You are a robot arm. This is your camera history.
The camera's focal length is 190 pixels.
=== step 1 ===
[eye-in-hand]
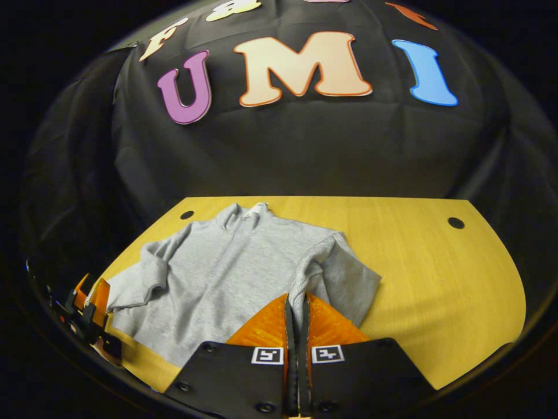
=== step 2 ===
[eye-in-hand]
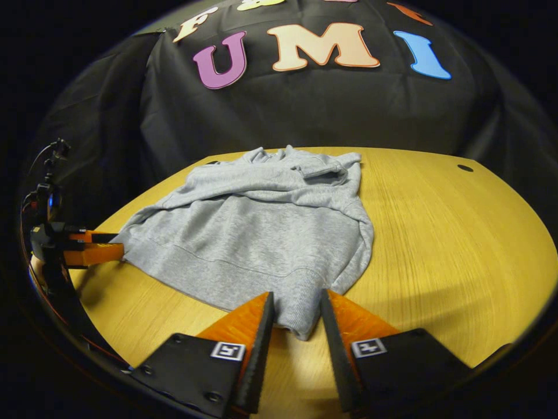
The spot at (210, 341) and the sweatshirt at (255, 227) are 203 mm apart.
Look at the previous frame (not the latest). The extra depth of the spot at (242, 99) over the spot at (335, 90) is 76 mm.
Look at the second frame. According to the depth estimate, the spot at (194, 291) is 171 mm from the camera.
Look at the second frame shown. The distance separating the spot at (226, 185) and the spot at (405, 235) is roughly 324 mm.
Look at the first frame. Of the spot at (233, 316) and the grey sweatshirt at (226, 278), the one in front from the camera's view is the spot at (233, 316).
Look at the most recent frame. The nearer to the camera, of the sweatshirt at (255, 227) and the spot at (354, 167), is the sweatshirt at (255, 227).
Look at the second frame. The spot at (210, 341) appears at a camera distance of 63 mm.
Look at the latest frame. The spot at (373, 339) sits 58 mm from the camera.
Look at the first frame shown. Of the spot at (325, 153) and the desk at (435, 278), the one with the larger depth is the spot at (325, 153).
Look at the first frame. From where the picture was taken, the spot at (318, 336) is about 75 mm away.
